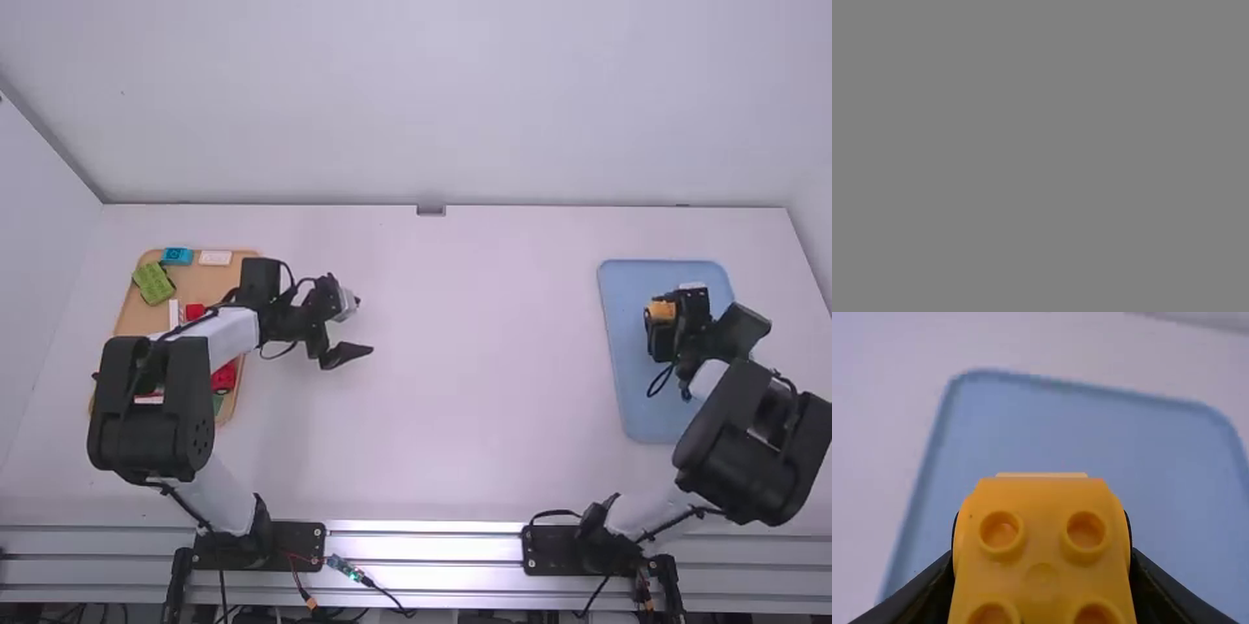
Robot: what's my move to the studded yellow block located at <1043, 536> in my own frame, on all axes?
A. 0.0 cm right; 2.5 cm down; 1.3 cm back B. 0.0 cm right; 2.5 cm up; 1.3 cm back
B.
